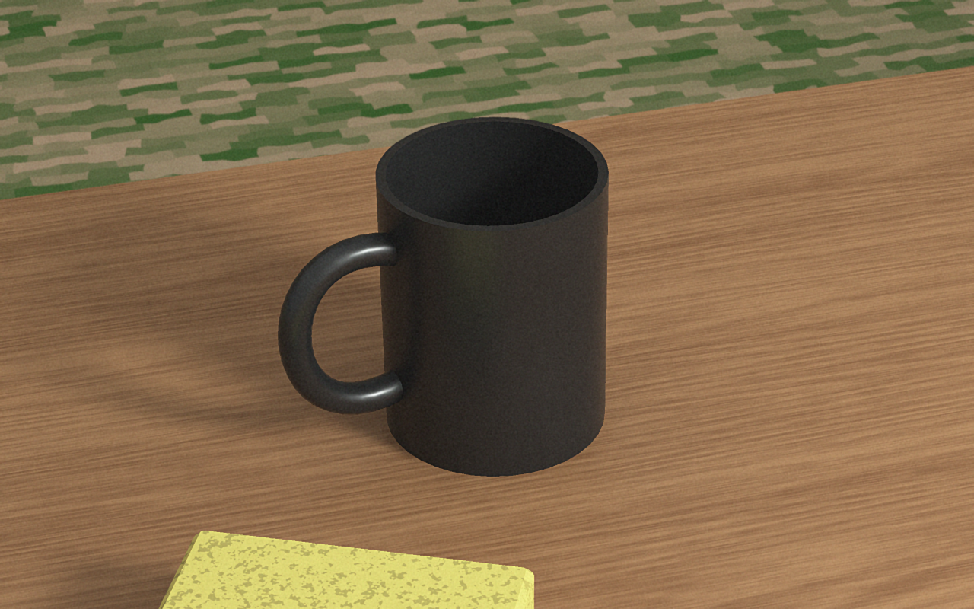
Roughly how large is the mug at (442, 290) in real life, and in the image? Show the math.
Physical span ~ 10.6 cm
Edge pixels: (440, 467), (445, 123)
Apparent span = sqrt((445 - 440)**2 + (467 - 123)**2) = 344 px
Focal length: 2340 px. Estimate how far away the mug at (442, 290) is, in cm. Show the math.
Distance from the camera = focal length * physical span / apparent span = 2340 * 10.6 / 344 = 72.1 cm
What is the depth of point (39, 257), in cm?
82.4
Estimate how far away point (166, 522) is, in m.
0.694
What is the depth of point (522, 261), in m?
0.671
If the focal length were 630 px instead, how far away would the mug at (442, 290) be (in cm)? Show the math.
Distance from the camera = focal length * physical span / apparent span = 630 * 10.6 / 344 = 19.4 cm
